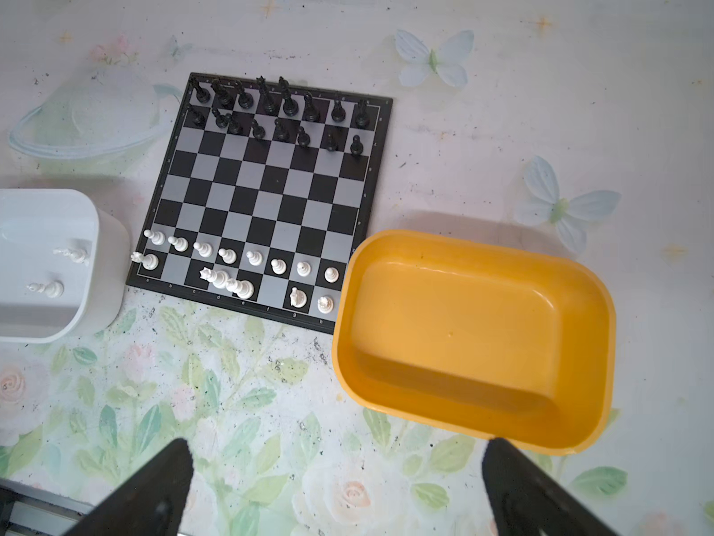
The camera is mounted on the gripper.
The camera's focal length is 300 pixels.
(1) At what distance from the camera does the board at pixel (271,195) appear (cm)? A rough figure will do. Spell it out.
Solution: thirty-seven centimetres
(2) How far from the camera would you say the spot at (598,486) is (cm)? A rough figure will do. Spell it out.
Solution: thirty-one centimetres
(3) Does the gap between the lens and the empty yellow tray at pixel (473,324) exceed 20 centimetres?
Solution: yep
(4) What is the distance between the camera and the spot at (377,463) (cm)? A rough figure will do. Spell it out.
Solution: thirty-two centimetres
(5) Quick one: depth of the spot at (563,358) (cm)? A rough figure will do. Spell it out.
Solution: thirty-three centimetres
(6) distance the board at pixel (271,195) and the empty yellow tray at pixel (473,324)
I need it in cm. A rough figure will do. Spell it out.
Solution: twenty-eight centimetres
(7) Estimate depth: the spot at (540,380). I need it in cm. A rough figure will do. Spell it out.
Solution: thirty-three centimetres
